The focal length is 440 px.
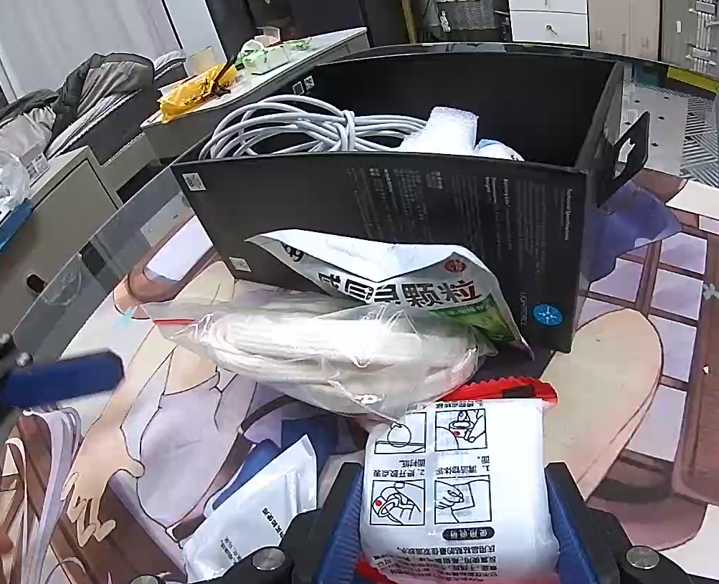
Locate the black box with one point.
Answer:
[405,216]

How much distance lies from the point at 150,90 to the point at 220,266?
1817mm

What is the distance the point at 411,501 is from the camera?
0.334 feet

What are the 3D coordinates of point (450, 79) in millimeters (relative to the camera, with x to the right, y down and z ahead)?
(42, -116, 214)

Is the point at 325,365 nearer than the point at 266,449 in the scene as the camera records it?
Yes

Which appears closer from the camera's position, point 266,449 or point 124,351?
point 266,449

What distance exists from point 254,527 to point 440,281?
0.09 meters

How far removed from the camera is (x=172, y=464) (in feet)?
0.54

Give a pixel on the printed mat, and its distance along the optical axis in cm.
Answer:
(706, 316), 13.5 cm

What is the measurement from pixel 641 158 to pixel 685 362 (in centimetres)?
7.6

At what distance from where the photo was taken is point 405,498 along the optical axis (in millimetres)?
103

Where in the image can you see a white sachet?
(459, 491)

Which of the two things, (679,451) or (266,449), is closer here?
(679,451)

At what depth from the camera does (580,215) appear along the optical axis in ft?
0.34

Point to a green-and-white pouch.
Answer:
(419, 294)

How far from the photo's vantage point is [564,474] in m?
0.10

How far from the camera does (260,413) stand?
0.551 feet

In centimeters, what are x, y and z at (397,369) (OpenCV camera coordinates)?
(1.0, 2.2, 12.1)

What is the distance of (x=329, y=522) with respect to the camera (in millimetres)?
88

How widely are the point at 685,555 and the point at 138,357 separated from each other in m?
0.26

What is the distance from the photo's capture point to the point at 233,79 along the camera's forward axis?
45.40 inches
